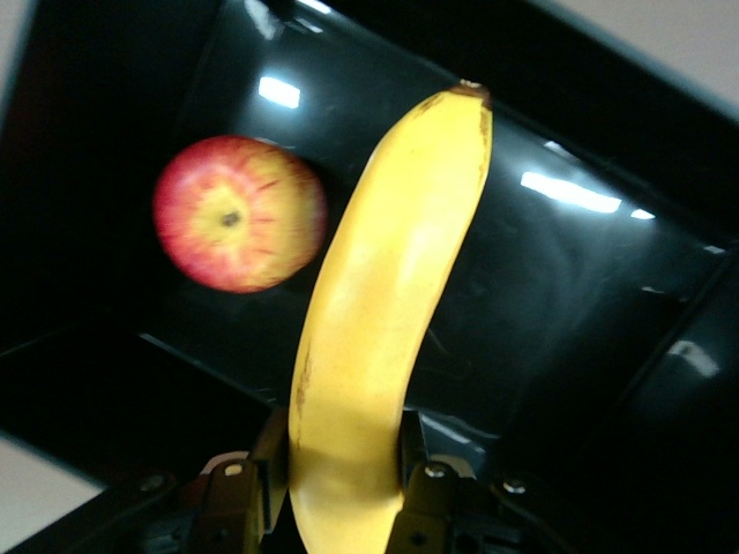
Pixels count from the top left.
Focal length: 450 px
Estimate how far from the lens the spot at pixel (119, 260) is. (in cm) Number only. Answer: 26.8
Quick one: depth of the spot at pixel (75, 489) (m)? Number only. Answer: 0.318
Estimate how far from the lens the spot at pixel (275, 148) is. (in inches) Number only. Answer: 7.8
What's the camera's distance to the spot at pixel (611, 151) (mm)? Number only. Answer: 218
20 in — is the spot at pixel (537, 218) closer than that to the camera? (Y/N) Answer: Y
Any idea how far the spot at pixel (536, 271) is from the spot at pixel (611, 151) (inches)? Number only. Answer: 2.8
